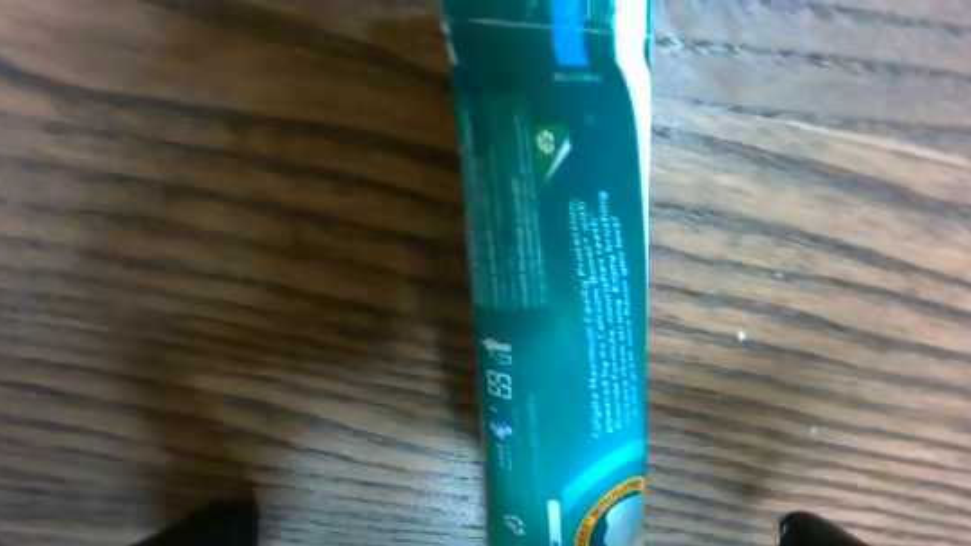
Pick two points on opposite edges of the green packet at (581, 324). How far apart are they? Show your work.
Actual size ≈ 2.1 cm
Opposite edges: (476, 324), (645, 324)
Size in pixels = 645 - 476 = 169 px
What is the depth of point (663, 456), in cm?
9.9
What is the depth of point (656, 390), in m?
0.094
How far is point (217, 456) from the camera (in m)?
0.091
